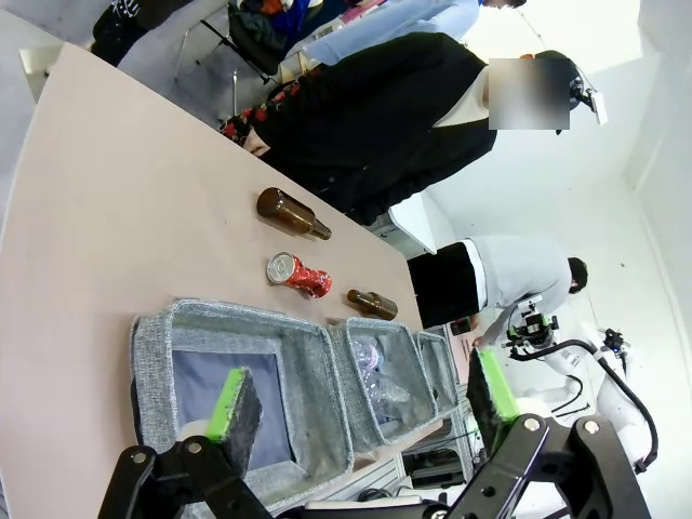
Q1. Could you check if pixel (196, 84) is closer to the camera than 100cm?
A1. nope

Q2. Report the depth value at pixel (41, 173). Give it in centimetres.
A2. 31.2

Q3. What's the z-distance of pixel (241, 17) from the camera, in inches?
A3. 68.5

